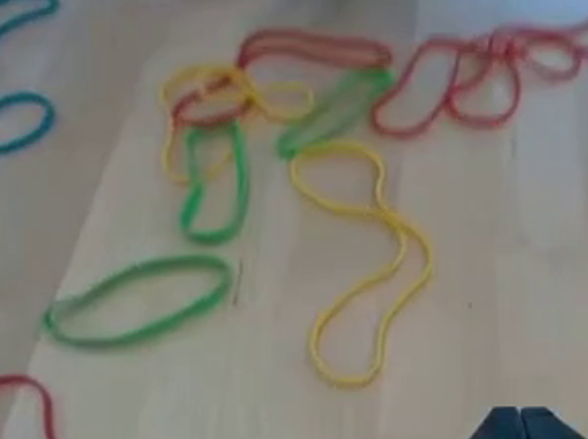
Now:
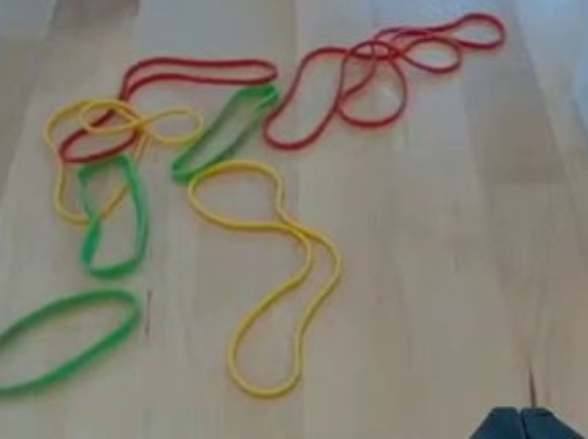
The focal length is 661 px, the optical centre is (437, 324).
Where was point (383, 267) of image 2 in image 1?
[476, 270]
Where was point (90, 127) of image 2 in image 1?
[204, 91]
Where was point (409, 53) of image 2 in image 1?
[526, 54]
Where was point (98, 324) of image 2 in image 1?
[189, 288]
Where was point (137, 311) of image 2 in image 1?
[228, 281]
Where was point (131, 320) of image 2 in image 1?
[221, 288]
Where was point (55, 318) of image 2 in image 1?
[149, 276]
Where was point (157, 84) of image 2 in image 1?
[273, 56]
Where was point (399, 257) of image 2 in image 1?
[494, 261]
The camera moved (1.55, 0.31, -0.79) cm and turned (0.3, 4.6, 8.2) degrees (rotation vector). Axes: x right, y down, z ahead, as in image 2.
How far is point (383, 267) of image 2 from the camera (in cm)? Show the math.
In image 1: (476, 270)
Lens distortion: small
With the camera's turn undone = (476, 270) rotated by (-0.3, -4.6, -8.2) degrees = (415, 272)
Shift in x = 415 - 383 = 32 px
Pixels from centre = 415 - 437 = -22 px
Depth = (focal length · move right - pixels from centre · move ahead) / shift = (661 · 1.55 - (-22) · (-0.79)) / 32 = (1024.55 - 17.38) / 32 = 1007.17 / 32 = 31.5 cm
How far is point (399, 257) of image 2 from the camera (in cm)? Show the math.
In image 1: (494, 261)
Lens distortion: small
With the camera's turn undone = (494, 261) rotated by (-0.3, -4.6, -8.2) degrees = (432, 261)
Shift in x = 432 - 399 = 33 px
Pixels from centre = 432 - 437 = -5 px
Depth = (focal length · move right - pixels from centre · move ahead) / shift = (661 · 1.55 - (-5) · (-0.79)) / 33 = (1024.55 - 3.95) / 33 = 1020.6 / 33 = 30.9 cm
